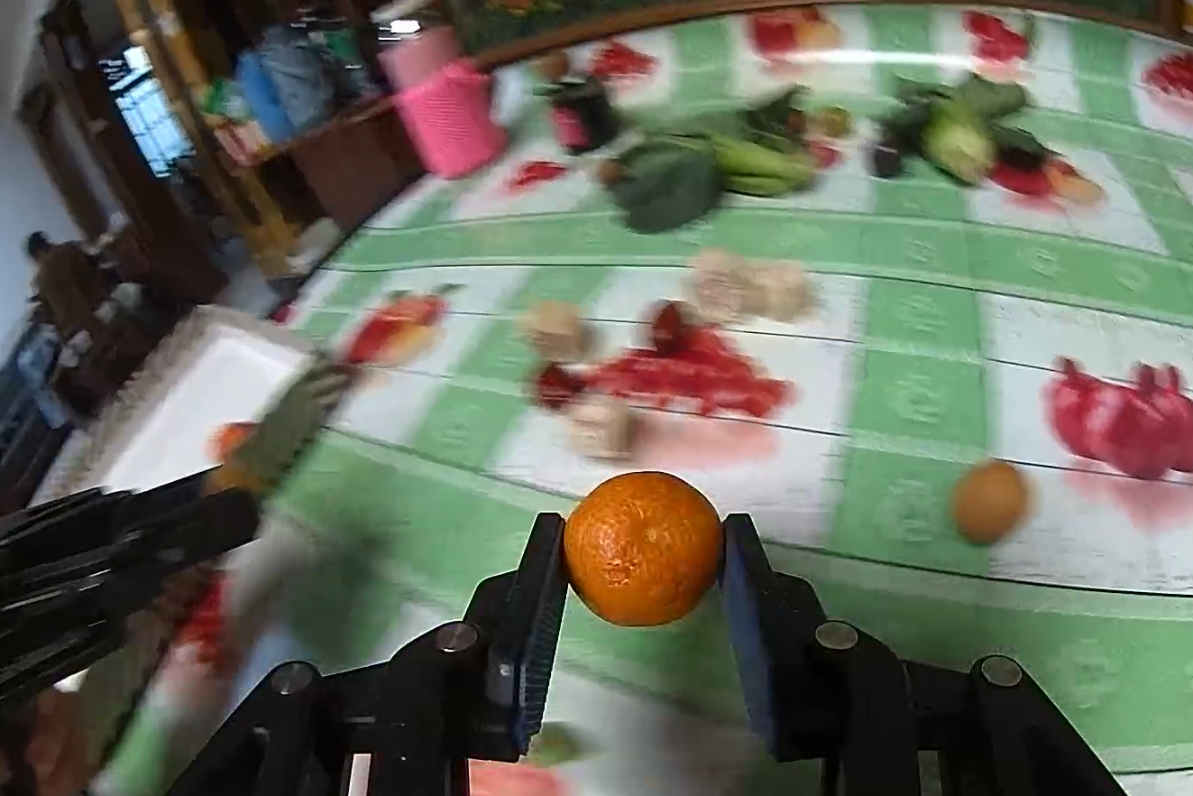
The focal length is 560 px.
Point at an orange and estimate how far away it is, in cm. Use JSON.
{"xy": [640, 545], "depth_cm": 10.6}
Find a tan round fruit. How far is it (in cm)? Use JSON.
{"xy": [991, 496], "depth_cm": 13.9}
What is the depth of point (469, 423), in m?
0.25
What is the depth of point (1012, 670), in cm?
6.2
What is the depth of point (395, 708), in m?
0.06
